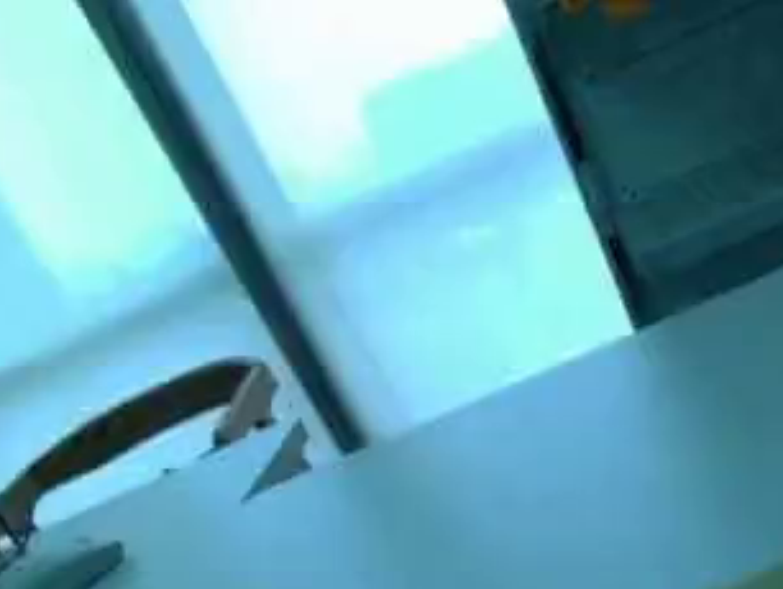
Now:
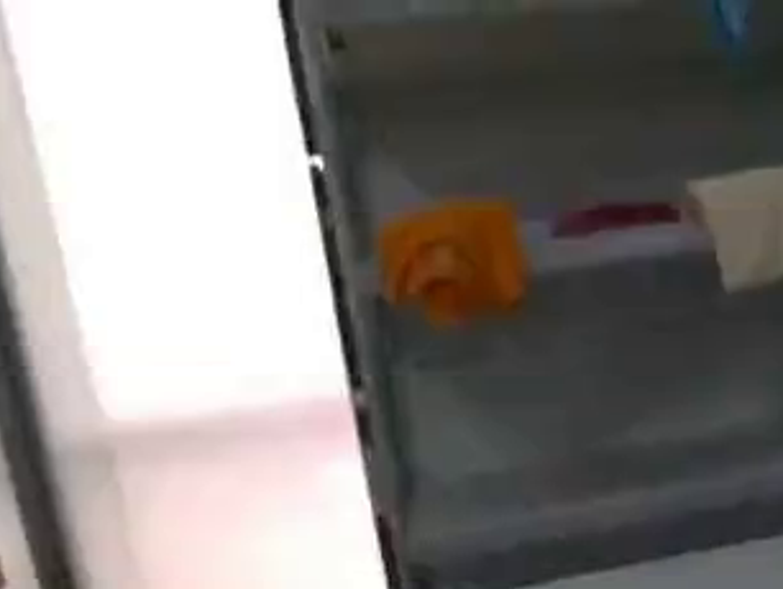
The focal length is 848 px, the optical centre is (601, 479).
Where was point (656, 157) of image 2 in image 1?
out of view
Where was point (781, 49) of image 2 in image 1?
out of view
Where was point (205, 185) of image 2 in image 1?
out of view
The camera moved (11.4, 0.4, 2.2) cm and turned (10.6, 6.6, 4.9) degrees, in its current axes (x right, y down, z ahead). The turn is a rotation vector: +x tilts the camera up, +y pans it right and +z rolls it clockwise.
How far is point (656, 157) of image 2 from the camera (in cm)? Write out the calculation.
Same point in image 1: out of view, so can't triangulate
Depth ≈ 151.9 cm
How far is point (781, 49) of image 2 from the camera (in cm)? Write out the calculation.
Same point in image 1: out of view, so can't triangulate
Depth ≈ 144.8 cm
